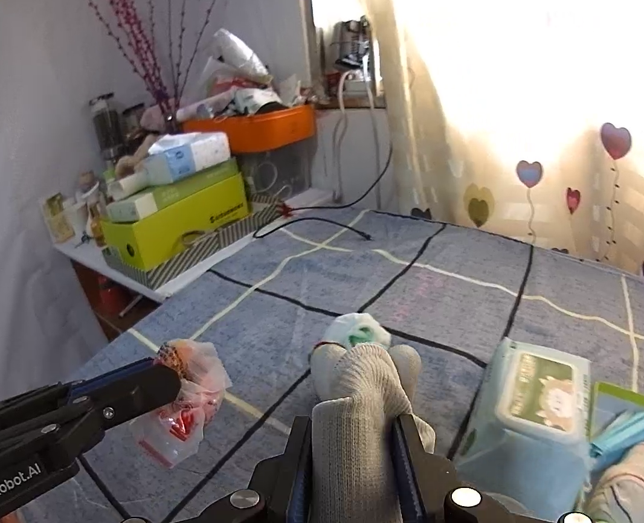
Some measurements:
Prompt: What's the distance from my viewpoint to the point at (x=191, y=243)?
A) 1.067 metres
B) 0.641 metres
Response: B

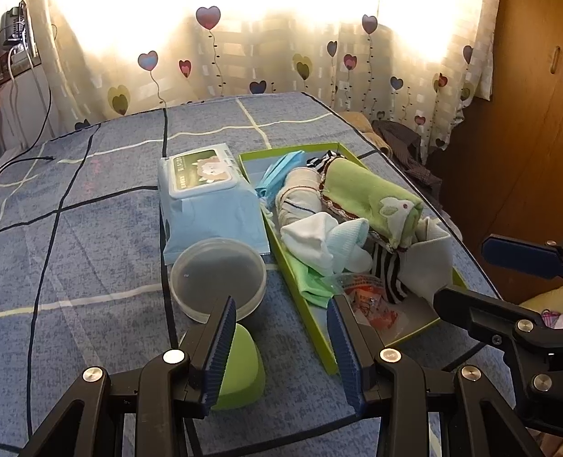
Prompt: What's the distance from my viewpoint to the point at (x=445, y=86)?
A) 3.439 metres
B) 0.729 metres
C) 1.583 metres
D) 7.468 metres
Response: B

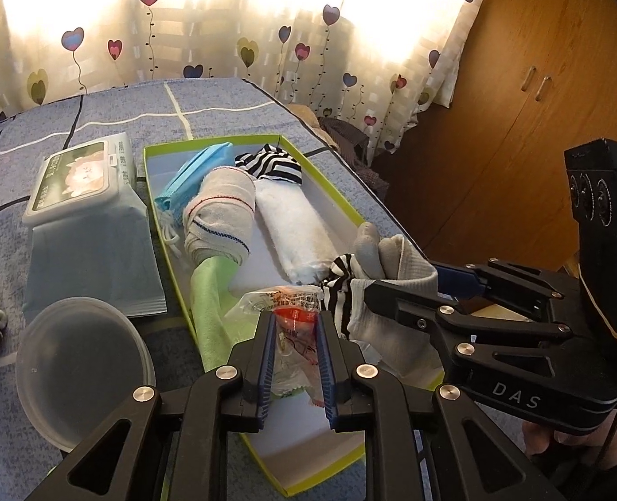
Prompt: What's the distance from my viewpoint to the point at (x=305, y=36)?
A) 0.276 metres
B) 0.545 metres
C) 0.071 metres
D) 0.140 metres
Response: B

